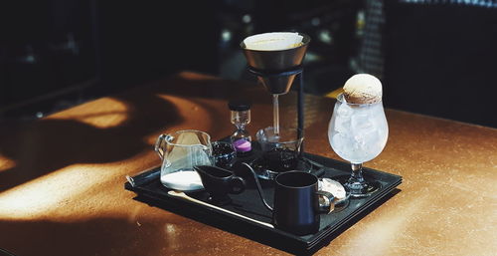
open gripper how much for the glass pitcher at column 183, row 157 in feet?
0.3 ft
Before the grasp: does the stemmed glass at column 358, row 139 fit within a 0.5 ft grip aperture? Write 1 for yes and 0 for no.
1
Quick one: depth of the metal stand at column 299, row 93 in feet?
5.7 ft
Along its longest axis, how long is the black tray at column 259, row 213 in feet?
1.3 ft
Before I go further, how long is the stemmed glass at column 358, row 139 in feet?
0.5 ft
